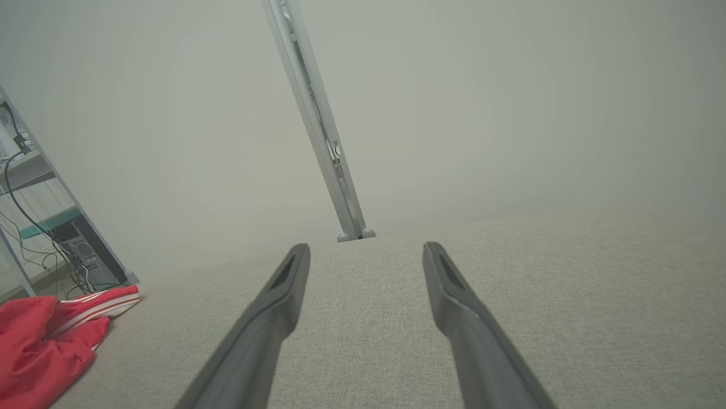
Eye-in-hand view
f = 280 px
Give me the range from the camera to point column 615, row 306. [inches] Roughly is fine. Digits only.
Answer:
9
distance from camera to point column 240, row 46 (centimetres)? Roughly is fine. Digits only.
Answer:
63
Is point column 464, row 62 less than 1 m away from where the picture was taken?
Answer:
Yes
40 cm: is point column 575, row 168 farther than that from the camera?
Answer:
Yes
